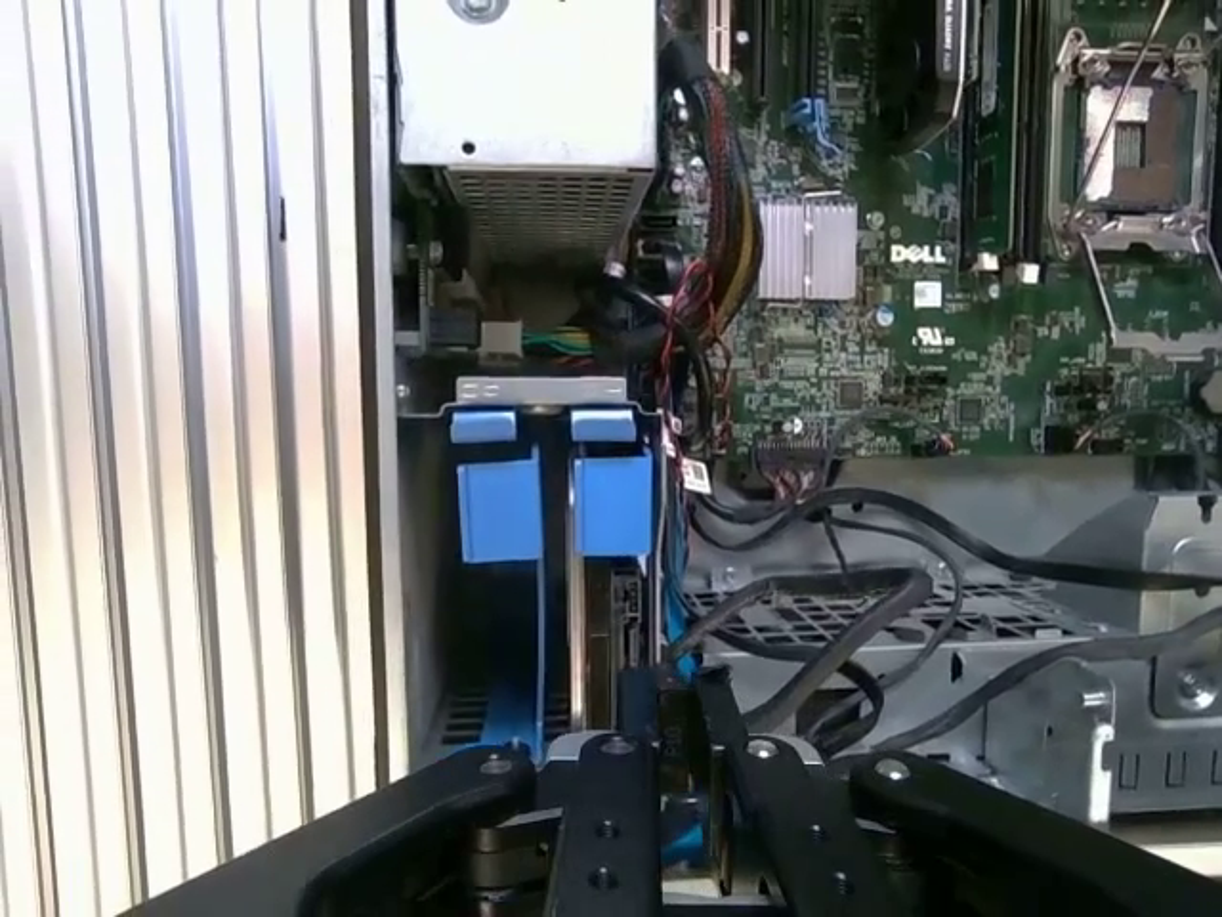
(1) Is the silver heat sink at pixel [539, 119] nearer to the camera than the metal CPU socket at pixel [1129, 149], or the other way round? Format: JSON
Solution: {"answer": "silver heat sink"}
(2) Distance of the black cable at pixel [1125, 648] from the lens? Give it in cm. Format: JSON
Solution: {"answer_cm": 24.4}
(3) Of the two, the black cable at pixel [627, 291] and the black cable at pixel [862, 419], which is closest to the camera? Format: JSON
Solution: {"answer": "black cable at pixel [627, 291]"}
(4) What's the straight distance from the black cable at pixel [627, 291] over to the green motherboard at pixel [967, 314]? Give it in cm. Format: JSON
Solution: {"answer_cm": 18.4}
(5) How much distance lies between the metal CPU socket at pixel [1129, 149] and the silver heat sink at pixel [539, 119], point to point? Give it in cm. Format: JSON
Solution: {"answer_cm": 31.6}
